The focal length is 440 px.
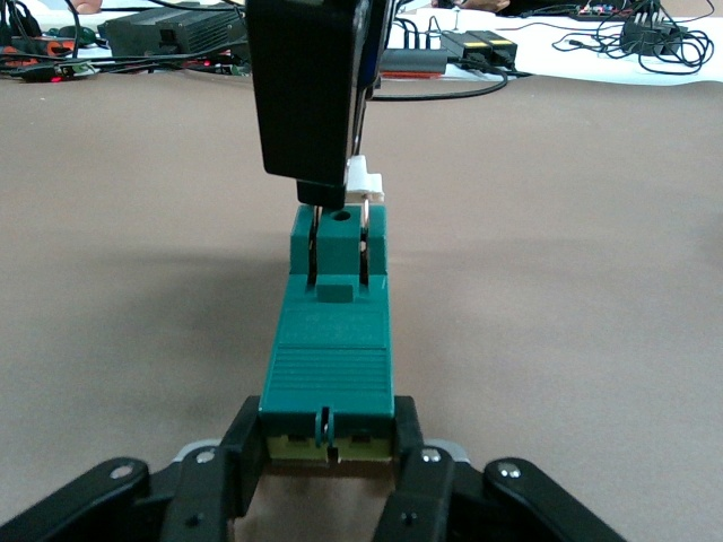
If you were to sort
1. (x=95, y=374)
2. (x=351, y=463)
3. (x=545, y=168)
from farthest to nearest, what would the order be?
(x=545, y=168)
(x=95, y=374)
(x=351, y=463)

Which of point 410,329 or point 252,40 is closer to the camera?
point 252,40

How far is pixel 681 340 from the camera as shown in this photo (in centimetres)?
20.1

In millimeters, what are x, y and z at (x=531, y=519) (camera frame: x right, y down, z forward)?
(36, 52, 93)

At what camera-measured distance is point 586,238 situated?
26.8cm

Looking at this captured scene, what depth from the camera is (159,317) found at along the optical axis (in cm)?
21.3

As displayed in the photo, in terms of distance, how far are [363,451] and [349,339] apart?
0.04 meters

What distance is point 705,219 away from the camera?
0.29 meters

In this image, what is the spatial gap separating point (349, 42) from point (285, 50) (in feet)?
0.06

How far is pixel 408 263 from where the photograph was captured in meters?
0.25

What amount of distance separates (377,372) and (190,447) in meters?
0.07

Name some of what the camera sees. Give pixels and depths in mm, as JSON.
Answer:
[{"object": "load switch", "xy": [328, 361], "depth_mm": 153}]

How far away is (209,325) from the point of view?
20.9cm

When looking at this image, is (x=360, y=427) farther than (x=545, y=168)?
No

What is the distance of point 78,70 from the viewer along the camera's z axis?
1.865 ft

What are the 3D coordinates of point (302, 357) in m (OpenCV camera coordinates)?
(-0.022, 0.029, 0.154)

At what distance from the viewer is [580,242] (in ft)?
0.87

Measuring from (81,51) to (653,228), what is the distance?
0.79m
